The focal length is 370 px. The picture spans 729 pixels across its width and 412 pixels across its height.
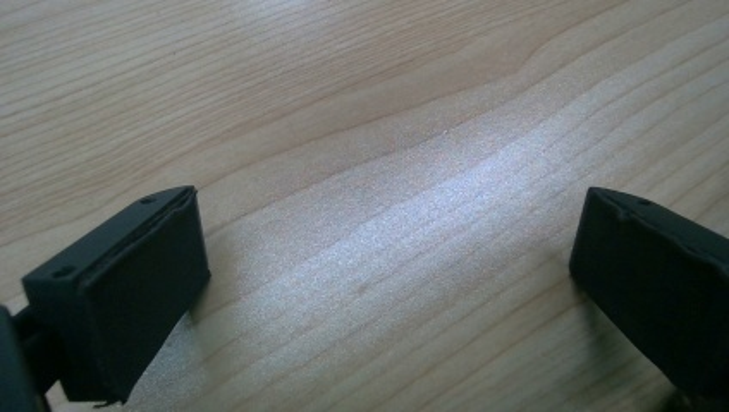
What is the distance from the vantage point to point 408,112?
0.382ft

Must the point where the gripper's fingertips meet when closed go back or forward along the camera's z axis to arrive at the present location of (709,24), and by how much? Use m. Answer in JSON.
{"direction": "forward", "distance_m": 0.021}

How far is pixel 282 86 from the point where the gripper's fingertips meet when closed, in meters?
0.055

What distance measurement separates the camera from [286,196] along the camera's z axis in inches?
4.14

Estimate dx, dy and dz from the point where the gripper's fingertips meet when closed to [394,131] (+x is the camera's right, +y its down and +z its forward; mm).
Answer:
(-1, -25, 2)

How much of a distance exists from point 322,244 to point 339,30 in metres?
0.078

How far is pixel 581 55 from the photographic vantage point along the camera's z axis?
12.6 centimetres

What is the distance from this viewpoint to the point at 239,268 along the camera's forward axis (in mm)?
97

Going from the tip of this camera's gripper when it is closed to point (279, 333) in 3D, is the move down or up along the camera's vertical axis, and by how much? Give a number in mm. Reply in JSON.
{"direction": "down", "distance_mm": 29}

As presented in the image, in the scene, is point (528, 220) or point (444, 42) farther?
point (444, 42)

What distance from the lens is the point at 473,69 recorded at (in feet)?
0.405

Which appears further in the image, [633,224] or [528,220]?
[528,220]

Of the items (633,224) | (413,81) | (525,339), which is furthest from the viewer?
(413,81)

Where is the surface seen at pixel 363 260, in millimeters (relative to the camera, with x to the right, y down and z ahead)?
(0, 14, 98)

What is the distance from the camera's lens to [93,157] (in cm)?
10.9

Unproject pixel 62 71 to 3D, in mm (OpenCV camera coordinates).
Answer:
(-99, -44, 121)

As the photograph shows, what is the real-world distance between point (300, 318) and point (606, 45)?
13.5cm

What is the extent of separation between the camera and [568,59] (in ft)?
0.412

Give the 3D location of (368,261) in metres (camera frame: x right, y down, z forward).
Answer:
(0.001, 0.015, 0.098)

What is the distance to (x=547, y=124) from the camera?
0.379 feet

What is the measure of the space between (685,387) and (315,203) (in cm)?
8.6

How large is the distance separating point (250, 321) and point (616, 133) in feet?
0.394

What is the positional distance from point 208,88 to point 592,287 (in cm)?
12.2

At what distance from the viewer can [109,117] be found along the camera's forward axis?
0.115 m

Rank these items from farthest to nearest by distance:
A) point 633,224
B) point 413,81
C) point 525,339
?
1. point 413,81
2. point 525,339
3. point 633,224

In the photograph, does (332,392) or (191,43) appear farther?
(191,43)
